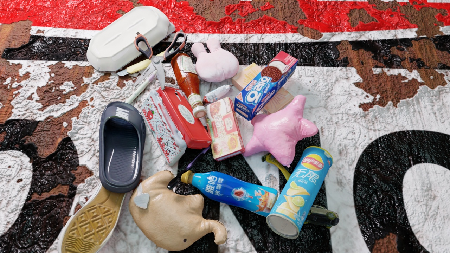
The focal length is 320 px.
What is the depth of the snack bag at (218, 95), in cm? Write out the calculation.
Edge pixels: (202, 100), (233, 85)
Physical size parallel to the image plane ≈ 9.0 cm
Apparent size = sqrt((233 - 202)^2 + (100 - 85)^2) = 34 px
Distance from the camera = focal length * physical size / apparent size = 320 * 9.0 / 34 = 84.7 cm
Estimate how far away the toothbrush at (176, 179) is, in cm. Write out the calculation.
Edge pixels: (168, 188), (210, 146)
Physical size parallel to the image plane ≈ 13.8 cm
Apparent size = sqrt((210 - 168)^2 + (188 - 146)^2) = 59 px
Distance from the camera = focal length * physical size / apparent size = 320 * 13.8 / 59 = 74.8 cm
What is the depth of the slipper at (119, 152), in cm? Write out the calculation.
Edge pixels: (121, 101), (121, 192)
Physical size parallel to the image plane ≈ 21.3 cm
Apparent size = 192 - 101 = 91 px
Distance from the camera = focal length * physical size / apparent size = 320 * 21.3 / 91 = 74.9 cm
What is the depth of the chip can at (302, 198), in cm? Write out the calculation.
Edge pixels: (321, 147), (281, 236)
Physical size parallel to the image plane ≈ 20.9 cm
Apparent size = sqrt((321 - 281)^2 + (236 - 147)^2) = 98 px
Distance from the camera = focal length * physical size / apparent size = 320 * 20.9 / 98 = 68.2 cm
